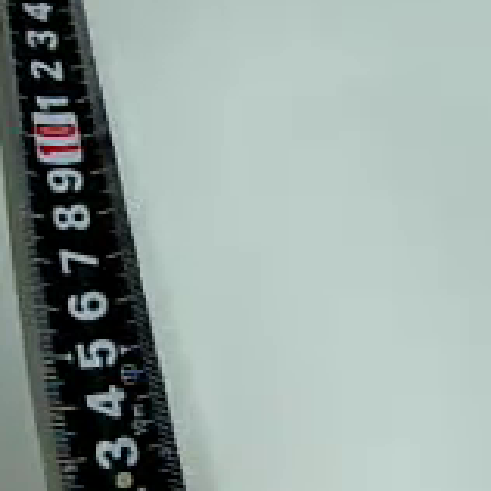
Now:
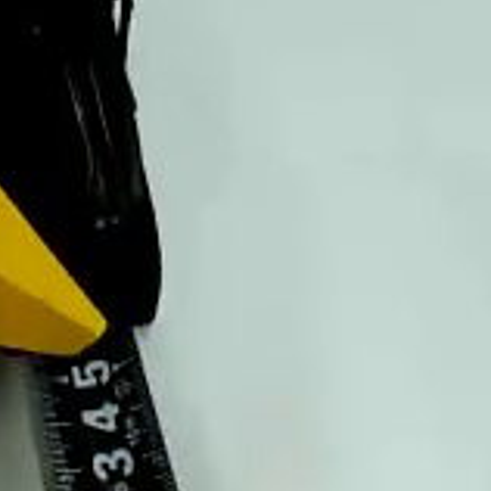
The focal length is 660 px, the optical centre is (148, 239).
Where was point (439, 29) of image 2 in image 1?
out of view
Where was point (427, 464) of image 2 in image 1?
[315, 12]
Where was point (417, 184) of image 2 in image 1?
out of view
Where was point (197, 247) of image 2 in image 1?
out of view
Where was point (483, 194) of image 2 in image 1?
out of view
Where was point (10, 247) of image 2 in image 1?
out of view
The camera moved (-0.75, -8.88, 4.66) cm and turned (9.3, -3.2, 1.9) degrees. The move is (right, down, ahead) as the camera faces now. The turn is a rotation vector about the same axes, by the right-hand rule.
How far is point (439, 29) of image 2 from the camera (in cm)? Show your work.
Same point in image 1: out of view, so can't triangulate
Depth ≈ 19.6 cm
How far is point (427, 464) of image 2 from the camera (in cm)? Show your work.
Same point in image 1: (315, 12)
Lens distortion: too large to triangulate
Depth ≈ 13.5 cm
